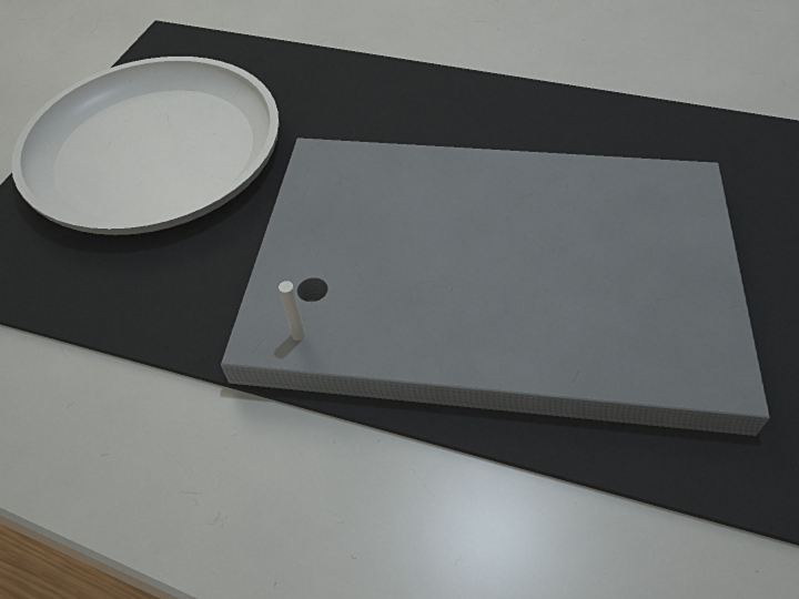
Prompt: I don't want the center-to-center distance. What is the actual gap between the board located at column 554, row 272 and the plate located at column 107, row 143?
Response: 1 centimeter

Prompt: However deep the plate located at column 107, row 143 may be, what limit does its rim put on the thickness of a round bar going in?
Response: 12 centimeters

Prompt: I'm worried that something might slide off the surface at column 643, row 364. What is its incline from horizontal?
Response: 0°

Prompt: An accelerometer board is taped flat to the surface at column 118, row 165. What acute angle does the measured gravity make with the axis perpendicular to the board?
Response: 0°

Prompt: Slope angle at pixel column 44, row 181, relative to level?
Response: 28°

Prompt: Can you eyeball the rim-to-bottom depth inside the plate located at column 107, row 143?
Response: 1 centimeter

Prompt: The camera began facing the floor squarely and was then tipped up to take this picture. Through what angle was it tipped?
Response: 38°

